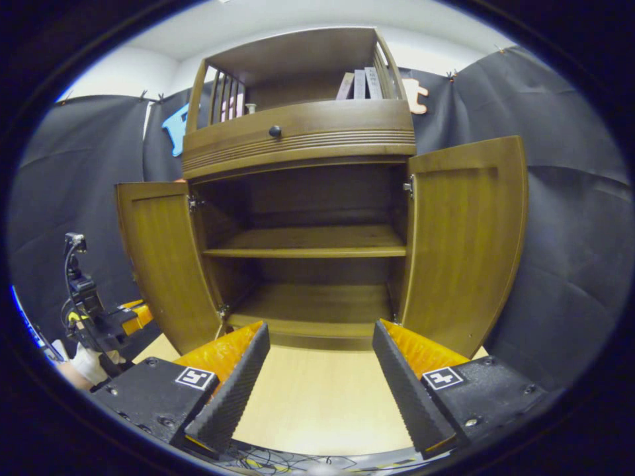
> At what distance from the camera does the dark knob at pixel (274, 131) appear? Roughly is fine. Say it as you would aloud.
Fifteen inches
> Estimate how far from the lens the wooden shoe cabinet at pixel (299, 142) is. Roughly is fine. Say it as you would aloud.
Fifteen inches
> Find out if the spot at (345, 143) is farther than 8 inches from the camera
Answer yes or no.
Yes
